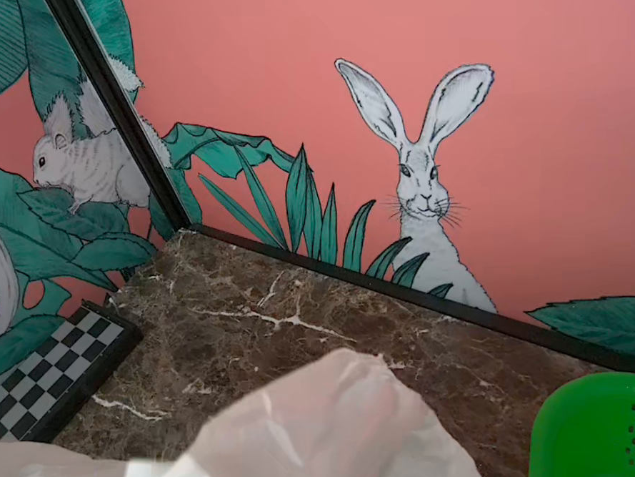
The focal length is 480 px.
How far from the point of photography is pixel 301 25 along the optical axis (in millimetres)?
531

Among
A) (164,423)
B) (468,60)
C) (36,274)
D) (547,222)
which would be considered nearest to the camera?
(468,60)

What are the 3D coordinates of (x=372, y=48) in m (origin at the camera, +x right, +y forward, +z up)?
(0.053, 0.499, 0.180)

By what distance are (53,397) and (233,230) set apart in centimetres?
39.1

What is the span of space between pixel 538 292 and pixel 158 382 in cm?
49.6

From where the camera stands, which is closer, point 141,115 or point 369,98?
point 369,98

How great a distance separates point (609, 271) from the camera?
50.0 cm

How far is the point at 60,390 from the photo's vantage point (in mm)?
642

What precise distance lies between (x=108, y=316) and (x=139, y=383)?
135 mm

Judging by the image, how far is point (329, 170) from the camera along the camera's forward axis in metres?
0.642

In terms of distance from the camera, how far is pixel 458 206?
0.559 m

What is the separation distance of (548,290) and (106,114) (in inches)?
28.18

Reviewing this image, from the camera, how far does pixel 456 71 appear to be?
46.6 centimetres

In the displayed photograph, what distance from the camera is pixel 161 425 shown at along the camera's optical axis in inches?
23.47

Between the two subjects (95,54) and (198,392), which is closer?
(198,392)

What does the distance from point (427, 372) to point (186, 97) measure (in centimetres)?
49.8

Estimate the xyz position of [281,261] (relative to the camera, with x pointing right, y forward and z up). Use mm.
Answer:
(-60, 766, -35)

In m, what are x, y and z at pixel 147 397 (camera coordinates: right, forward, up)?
(-0.235, 0.635, -0.203)

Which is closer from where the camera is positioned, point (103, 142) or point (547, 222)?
point (547, 222)

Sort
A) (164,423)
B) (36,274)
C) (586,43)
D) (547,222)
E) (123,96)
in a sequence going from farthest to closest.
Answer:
1. (123,96)
2. (36,274)
3. (164,423)
4. (547,222)
5. (586,43)

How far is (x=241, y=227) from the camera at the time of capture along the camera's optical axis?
0.863m

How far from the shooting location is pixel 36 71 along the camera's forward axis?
0.702m

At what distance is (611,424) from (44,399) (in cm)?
66.7
